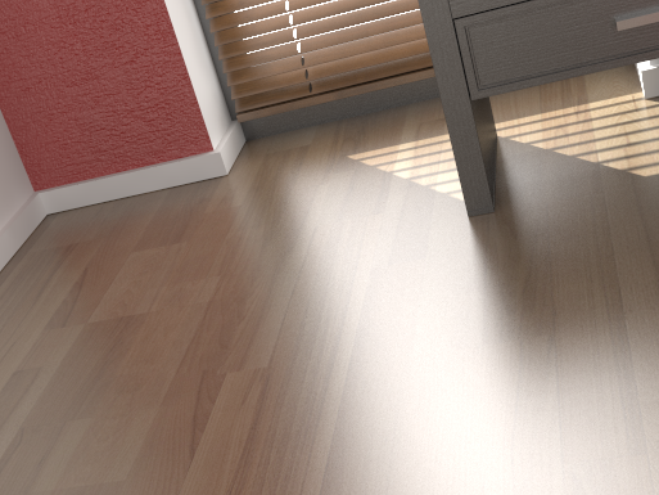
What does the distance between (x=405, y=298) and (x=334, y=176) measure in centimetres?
68

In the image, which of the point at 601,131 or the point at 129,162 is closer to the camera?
the point at 601,131

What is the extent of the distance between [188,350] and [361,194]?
0.61 meters

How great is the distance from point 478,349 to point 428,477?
0.31 meters

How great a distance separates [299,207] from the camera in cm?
246

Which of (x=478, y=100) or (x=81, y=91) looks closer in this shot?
(x=478, y=100)

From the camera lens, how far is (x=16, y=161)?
284 centimetres

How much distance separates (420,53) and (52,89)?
35.2 inches

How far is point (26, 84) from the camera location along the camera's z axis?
9.10 feet

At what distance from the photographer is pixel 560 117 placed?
2.52 meters

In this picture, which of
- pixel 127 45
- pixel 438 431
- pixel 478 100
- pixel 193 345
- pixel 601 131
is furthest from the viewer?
pixel 127 45

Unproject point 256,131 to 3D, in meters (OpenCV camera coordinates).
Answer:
(-0.19, -0.30, 2.98)

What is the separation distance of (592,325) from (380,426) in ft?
1.17

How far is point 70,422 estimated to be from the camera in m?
1.87

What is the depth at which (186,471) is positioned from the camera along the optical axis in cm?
164

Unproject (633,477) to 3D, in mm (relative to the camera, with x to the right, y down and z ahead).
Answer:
(362, 275, 1378)

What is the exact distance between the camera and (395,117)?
283cm

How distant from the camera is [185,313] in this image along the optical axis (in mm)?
2137

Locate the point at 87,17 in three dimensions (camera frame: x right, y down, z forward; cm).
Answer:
(-57, -54, 268)

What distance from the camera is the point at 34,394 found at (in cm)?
200

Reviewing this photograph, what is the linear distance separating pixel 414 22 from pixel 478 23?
75cm

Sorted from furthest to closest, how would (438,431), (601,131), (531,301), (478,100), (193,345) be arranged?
(601,131)
(478,100)
(193,345)
(531,301)
(438,431)
